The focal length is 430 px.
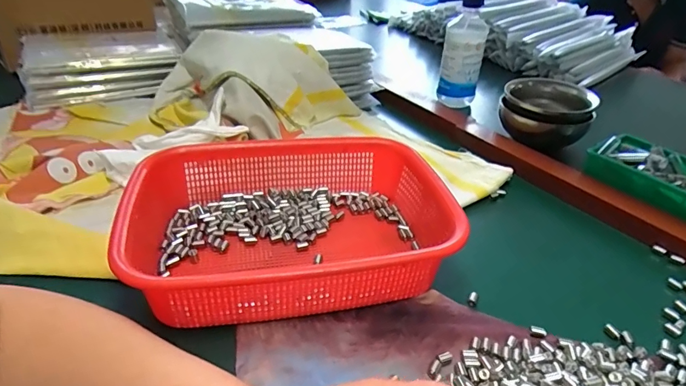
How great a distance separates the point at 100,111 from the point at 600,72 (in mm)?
978

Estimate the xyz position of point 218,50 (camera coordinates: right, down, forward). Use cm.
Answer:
(-18.1, -20.6, 62.8)

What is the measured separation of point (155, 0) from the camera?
3.041 ft

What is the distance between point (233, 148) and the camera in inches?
18.43

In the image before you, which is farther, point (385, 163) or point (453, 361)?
point (385, 163)

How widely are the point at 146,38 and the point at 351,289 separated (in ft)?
2.309

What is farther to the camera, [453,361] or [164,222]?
[164,222]

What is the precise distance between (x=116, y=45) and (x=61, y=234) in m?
0.438

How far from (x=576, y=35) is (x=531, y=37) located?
0.445 ft

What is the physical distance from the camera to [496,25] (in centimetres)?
97.7

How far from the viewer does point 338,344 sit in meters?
0.344

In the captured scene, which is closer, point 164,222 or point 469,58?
point 164,222

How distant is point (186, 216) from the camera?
45.2 centimetres

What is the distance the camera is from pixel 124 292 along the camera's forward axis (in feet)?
1.273

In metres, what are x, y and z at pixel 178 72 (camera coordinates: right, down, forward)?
(-0.270, -0.198, 0.710)

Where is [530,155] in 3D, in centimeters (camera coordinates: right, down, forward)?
(27.8, -5.6, 64.0)

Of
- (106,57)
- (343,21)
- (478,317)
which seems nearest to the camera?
(478,317)

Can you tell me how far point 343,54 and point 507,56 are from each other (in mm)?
451

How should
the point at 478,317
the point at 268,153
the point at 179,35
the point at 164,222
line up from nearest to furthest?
the point at 478,317 < the point at 164,222 < the point at 268,153 < the point at 179,35

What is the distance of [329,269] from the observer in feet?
1.030

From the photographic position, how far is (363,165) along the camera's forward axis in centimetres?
50.7

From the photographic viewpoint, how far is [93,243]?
41.0cm

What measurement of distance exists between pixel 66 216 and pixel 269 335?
10.75 inches
